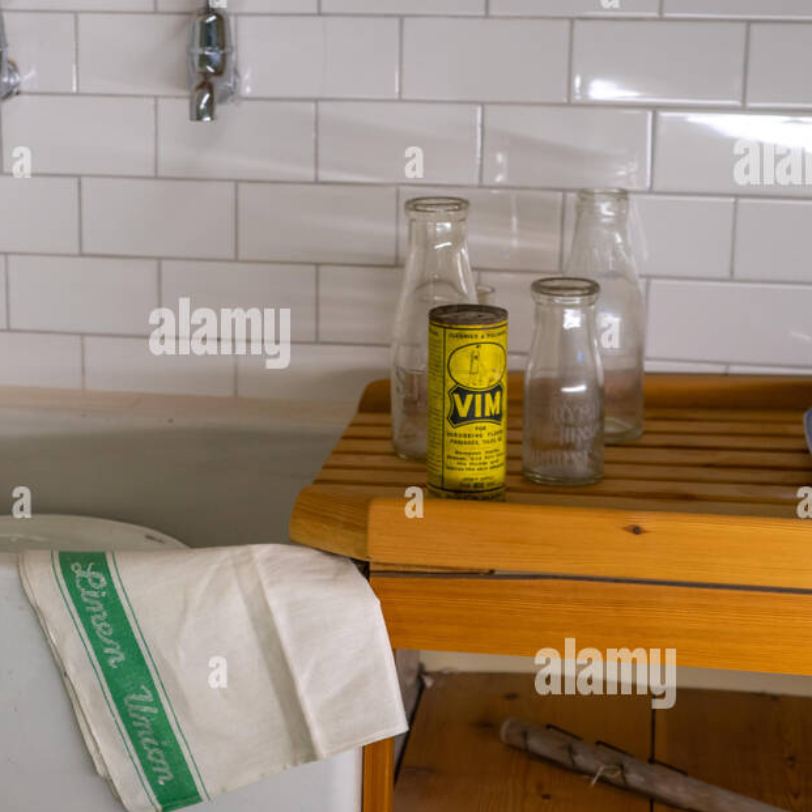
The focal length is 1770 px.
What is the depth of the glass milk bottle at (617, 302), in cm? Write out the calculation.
Opposite edges: (588, 189), (628, 443)
True size ≈ 28.1 cm
Size in the image = sqrt((628 - 588)^2 + (443 - 189)^2) = 257 px
Depth = focal length * true size / size in the image = 1770 * 28.1 / 257 = 193.5 cm
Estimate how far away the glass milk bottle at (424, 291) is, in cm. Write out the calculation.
Opposite edges: (446, 196), (419, 461)
True size ≈ 28.9 cm
Size in the image = sqrt((446 - 419)^2 + (461 - 196)^2) = 266 px
Depth = focal length * true size / size in the image = 1770 * 28.9 / 266 = 192.3 cm
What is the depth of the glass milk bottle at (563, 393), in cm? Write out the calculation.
Opposite edges: (563, 275), (563, 486)
True size ≈ 20.6 cm
Size in the image = 486 - 275 = 211 px
Depth = focal length * true size / size in the image = 1770 * 20.6 / 211 = 172.8 cm
